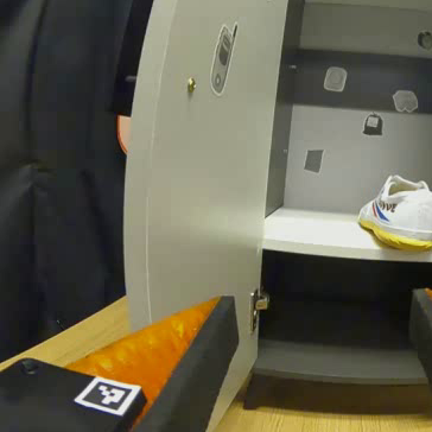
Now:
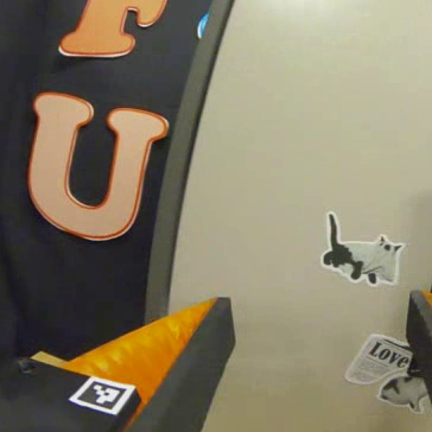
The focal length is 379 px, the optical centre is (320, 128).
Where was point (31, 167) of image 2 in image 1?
[119, 132]
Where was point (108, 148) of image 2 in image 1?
hidden
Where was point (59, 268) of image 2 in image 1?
hidden
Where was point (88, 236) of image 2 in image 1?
hidden
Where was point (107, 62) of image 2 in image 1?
hidden
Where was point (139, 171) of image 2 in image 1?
hidden
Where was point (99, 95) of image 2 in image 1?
hidden
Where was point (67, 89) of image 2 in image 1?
hidden
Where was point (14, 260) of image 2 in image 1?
[105, 214]
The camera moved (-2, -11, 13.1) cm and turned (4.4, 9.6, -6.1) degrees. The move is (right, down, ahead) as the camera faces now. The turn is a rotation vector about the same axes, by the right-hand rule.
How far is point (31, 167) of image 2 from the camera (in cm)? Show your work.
In image 1: (119, 132)
Lens distortion: too large to triangulate
Depth by eye: about 70.2 cm
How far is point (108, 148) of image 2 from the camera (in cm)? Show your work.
In image 1: hidden, so can't triangulate
Depth by eye: about 74.3 cm
